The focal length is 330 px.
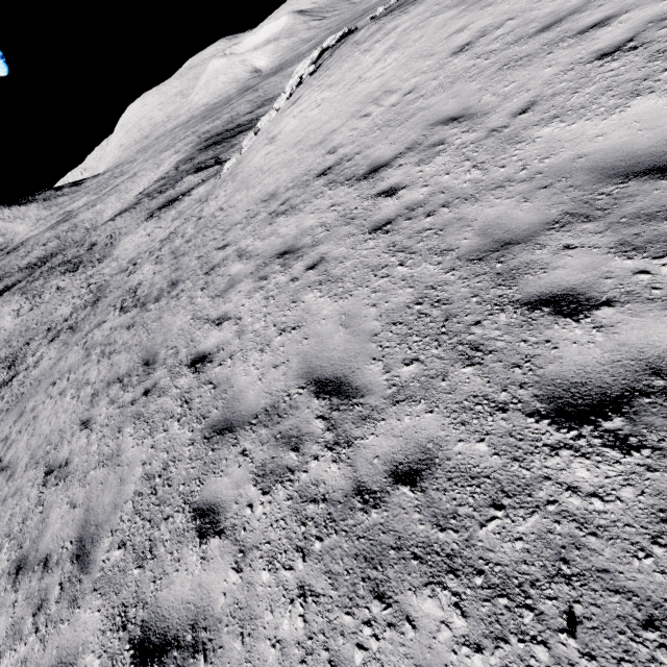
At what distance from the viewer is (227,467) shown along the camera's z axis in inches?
155

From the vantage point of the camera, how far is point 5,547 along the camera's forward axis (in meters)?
5.91

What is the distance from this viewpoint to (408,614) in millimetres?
2135

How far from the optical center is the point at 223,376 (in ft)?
17.6

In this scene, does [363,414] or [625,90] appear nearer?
[363,414]

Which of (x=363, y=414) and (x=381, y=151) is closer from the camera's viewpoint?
(x=363, y=414)

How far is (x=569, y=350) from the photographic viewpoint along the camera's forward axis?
267cm

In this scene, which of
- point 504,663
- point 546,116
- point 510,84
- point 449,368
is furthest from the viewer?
point 510,84

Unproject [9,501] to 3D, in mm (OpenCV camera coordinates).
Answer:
(-7020, 3651, 7234)

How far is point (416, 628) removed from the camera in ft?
6.78

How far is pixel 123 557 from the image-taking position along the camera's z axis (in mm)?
3936

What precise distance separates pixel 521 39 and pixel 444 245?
571cm

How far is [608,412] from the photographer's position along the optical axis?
2.28m

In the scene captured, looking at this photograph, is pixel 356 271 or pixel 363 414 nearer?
pixel 363 414

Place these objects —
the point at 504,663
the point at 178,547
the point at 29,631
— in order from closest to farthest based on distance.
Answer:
1. the point at 504,663
2. the point at 178,547
3. the point at 29,631

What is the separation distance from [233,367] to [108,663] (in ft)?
11.2

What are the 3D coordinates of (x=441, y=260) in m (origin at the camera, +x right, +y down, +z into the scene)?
(1.37, -0.93, 4.22)

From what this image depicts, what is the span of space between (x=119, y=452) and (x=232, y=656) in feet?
14.1

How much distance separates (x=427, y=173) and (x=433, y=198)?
82cm

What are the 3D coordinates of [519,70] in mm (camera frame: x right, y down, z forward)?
(3360, -4753, 6023)

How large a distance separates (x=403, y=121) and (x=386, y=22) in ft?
26.2

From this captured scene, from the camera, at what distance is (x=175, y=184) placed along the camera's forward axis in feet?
151

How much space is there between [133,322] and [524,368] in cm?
1161
